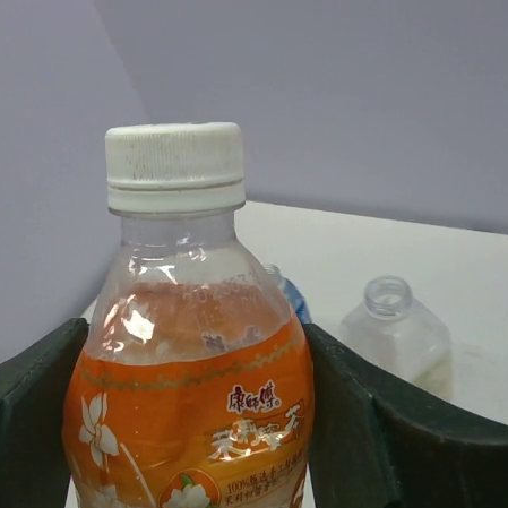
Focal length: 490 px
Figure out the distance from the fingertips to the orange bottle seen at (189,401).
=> The gap is 5.4 centimetres.
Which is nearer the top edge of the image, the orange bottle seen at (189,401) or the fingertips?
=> The fingertips are closer to the top edge than the orange bottle seen at (189,401).
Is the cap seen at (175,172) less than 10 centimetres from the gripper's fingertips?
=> yes
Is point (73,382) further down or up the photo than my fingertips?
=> In the photo, point (73,382) appears further down.
